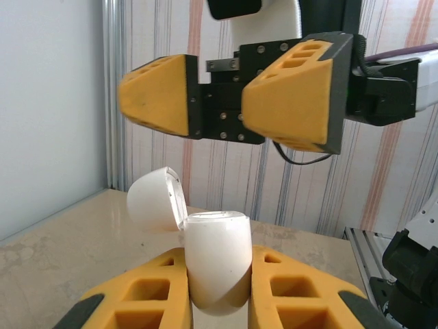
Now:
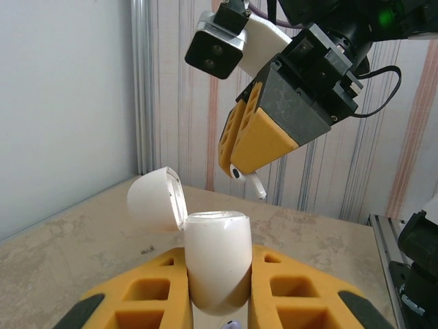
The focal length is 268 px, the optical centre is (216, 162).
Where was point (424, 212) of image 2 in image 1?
[407, 231]
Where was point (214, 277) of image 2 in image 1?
moved
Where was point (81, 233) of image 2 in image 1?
[42, 259]
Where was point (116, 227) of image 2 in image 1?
[84, 250]
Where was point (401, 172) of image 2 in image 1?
[374, 186]
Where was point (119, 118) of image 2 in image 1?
[87, 127]
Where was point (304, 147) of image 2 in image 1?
[283, 160]
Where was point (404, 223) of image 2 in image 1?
[378, 237]
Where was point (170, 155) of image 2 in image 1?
[143, 167]
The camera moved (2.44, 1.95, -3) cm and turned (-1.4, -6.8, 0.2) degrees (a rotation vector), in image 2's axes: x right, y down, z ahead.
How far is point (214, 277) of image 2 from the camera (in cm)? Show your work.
Match in image 1: it moved, so can't triangulate
Estimated depth ~ 7.0 cm
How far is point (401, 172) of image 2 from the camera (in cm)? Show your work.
Match in image 1: (374, 186)
Lens distortion: small
Corrected for the turn = (374, 186) rotated by (1.4, 6.8, -0.2) degrees = (420, 180)
Parallax in x = 420 - 401 = 19 px
Pixels from centre = 420 - 216 = 204 px
Depth = (focal length * move right - pixels from centre * move ahead) / parallax = (268 * 2.44 - 204 * (-3)) / 19 = (653.92 - (-612)) / 19 = 1265.92 / 19 = 66.6 cm
